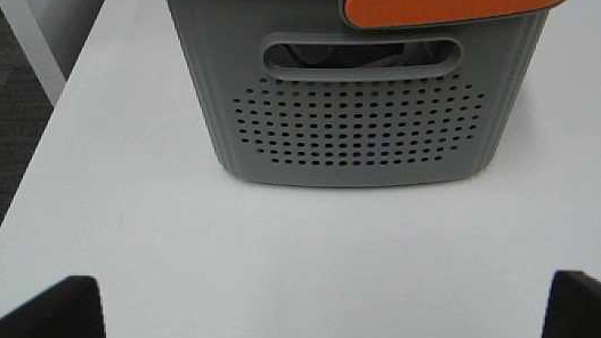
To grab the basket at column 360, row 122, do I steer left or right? right
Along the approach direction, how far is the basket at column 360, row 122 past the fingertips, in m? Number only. 0.267
